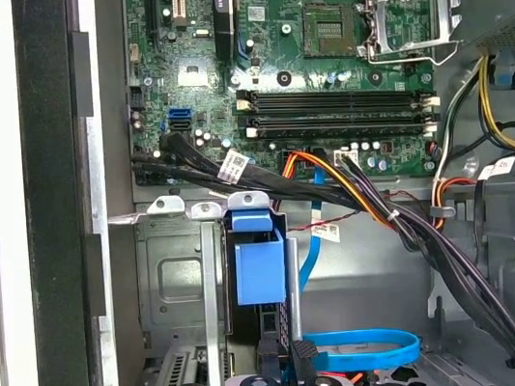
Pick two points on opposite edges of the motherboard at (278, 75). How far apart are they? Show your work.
True size ≈ 24.3 cm
Edges: (128, 75), (433, 75)
Size in pixels = 433 - 128 = 305 px
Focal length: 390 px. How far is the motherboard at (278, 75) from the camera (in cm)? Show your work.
Distance = focal length · true size / size in pixels = 390 · 24.3 / 305 = 31.1 cm
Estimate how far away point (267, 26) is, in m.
0.301
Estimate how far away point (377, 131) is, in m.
0.300
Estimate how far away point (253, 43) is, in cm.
29.2
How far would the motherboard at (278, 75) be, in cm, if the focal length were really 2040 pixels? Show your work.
Distance = focal length · true size / size in pixels = 2040 · 24.3 / 305 = 162.5 cm
